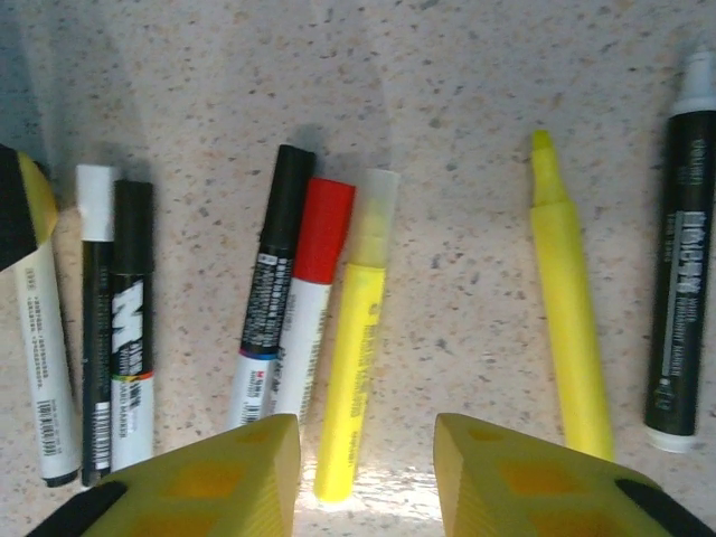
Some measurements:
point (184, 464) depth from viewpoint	7.0 cm
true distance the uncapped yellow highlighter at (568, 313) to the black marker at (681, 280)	3.6 cm
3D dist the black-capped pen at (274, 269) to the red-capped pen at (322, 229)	2.4 cm
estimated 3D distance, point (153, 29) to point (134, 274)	10.2 cm
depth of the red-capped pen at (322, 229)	16.1 cm
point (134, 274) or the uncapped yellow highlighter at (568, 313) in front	The uncapped yellow highlighter at (568, 313)
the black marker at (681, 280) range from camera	14.2 cm
